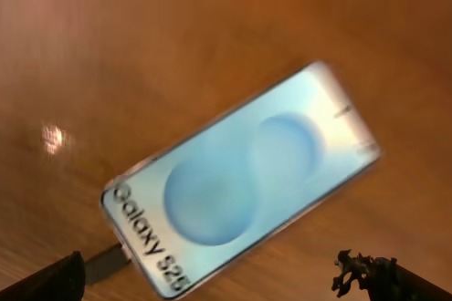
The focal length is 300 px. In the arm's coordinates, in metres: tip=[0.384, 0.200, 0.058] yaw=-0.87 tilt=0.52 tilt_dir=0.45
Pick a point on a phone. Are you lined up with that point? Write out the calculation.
Phone: pixel (239, 178)
Where the gripper would land: (210, 237)
Offset right in the image ≈ 0.016 m
Offset up in the image ≈ 0.033 m
Image right, in the arm's axes = (cos(yaw), sin(yaw)) = (cos(-0.87), sin(-0.87)) = (0.645, -0.764)
Image up, in the arm's axes = (-sin(yaw), cos(yaw)) = (0.764, 0.645)
Move = offset right · image right + offset up · image up = 0.016 · (0.645, -0.764) + 0.033 · (0.764, 0.645) = (0.036, 0.009) m
New position = tip + move = (0.384, 0.200) + (0.036, 0.009) = (0.420, 0.209) m
Length of the move = √(0.036² + 0.009²) = 0.037 m
Lined up (within 0.02 m)? 0.037 ≥ 0.02, so no
